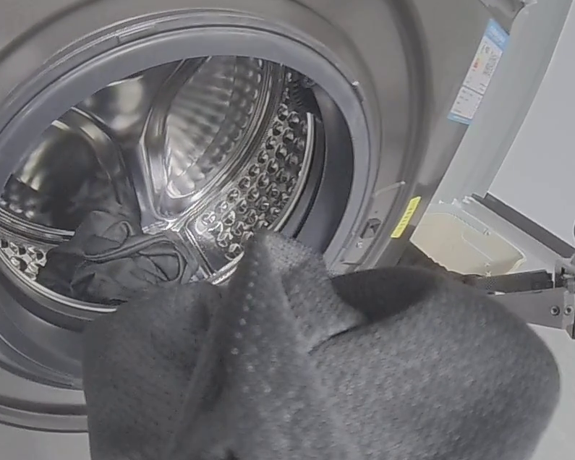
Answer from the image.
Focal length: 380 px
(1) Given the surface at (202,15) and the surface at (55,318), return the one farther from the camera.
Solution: surface at (55,318)
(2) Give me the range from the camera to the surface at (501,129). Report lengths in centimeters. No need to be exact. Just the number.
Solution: 199
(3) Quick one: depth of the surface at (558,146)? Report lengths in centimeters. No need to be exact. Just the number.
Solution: 204
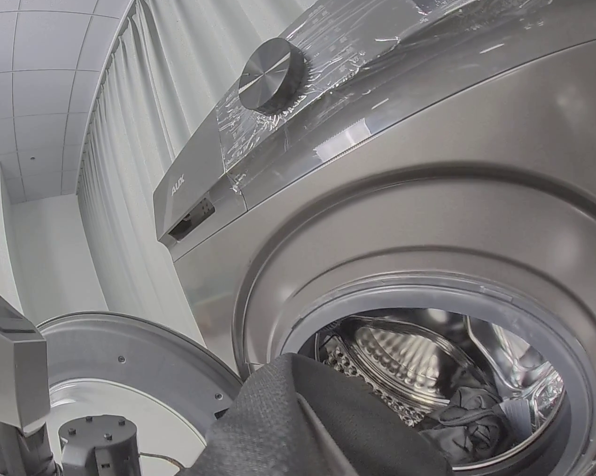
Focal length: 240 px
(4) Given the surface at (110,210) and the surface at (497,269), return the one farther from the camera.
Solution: surface at (110,210)
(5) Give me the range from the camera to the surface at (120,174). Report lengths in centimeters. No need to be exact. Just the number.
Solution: 176
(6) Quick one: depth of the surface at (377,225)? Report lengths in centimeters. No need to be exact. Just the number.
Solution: 17
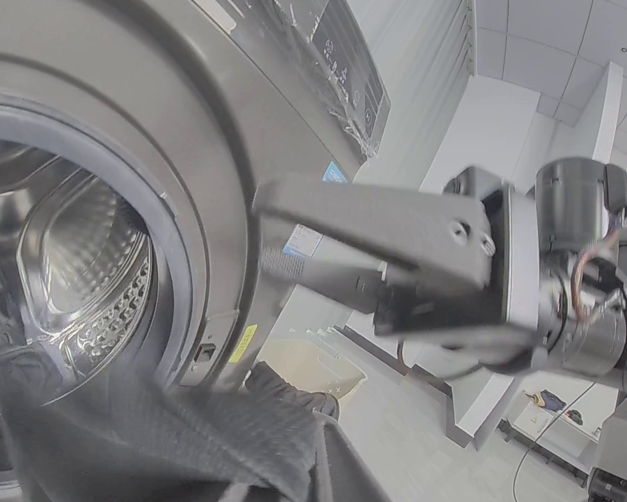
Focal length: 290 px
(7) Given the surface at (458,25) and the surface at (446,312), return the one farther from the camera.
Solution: surface at (458,25)
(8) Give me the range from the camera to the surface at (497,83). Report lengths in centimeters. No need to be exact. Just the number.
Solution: 239
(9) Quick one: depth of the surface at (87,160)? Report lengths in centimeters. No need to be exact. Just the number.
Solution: 13
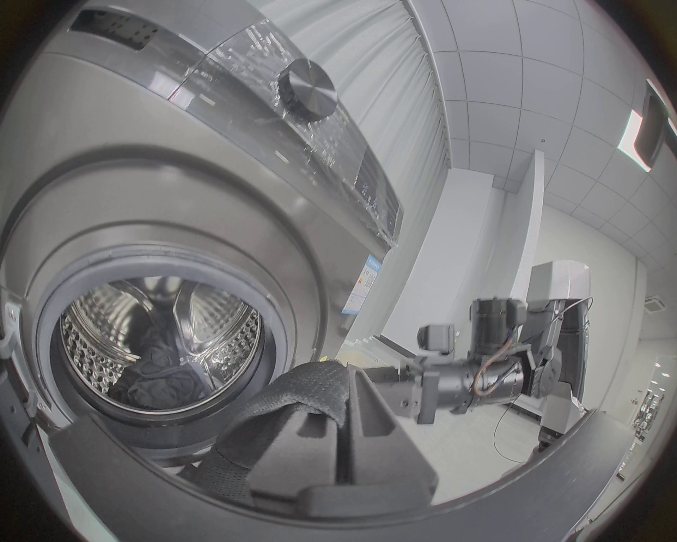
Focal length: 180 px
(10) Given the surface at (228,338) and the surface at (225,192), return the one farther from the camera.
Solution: surface at (228,338)
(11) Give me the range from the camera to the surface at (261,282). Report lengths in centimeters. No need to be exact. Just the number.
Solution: 19
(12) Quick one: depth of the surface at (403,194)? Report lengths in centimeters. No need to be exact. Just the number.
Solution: 152
